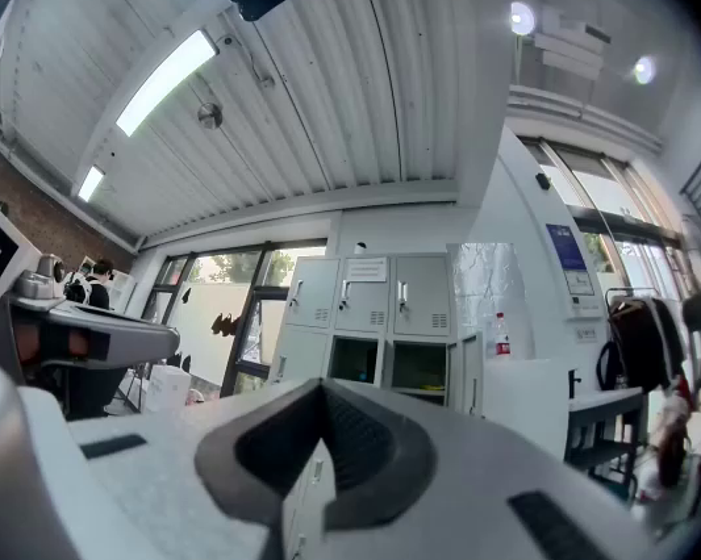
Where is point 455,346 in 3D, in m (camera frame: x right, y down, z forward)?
(0.446, 0.275, 0.777)

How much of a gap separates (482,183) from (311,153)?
4.881ft

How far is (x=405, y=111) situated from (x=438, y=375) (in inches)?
72.19

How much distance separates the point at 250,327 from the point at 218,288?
34.03 inches

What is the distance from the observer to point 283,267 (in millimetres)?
2200

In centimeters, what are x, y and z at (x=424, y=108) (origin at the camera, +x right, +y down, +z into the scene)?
(58.2, -127.6, 120.5)

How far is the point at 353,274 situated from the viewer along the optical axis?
3.623ft

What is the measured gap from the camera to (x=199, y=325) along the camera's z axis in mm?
2107

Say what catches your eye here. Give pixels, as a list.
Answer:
- lockers [387, 342]

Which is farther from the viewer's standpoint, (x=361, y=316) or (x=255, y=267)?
(x=255, y=267)

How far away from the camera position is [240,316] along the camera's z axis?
6.628 ft

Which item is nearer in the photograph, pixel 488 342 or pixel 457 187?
pixel 488 342

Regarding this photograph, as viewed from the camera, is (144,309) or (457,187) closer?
(457,187)

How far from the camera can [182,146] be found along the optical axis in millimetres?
1375

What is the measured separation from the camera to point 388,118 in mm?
1304

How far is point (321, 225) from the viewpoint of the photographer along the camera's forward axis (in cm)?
204.1

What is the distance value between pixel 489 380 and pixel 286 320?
1019 millimetres

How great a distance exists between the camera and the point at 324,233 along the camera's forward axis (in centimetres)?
215.5
